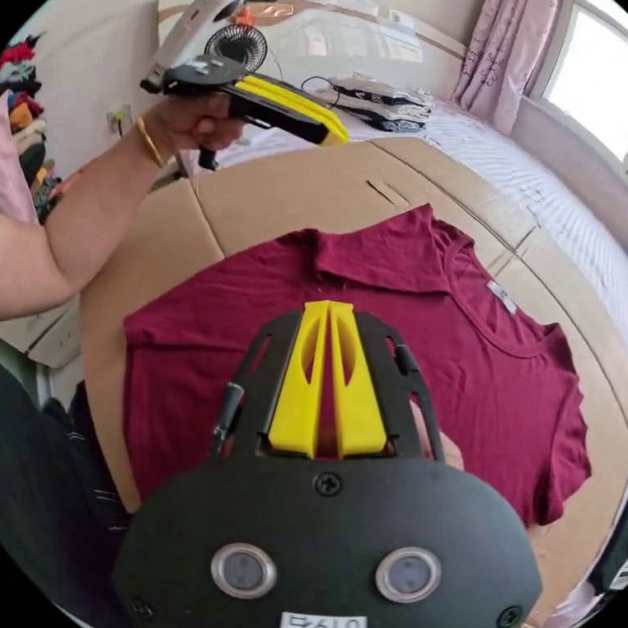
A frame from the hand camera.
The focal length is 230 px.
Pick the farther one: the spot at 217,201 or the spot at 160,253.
the spot at 217,201
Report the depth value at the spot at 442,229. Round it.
about 41 cm
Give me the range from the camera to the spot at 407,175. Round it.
about 52 cm
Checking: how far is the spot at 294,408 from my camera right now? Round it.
about 7 cm
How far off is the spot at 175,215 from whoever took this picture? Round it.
about 39 cm
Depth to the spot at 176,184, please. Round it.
about 44 cm
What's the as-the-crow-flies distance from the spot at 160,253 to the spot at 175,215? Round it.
about 10 cm
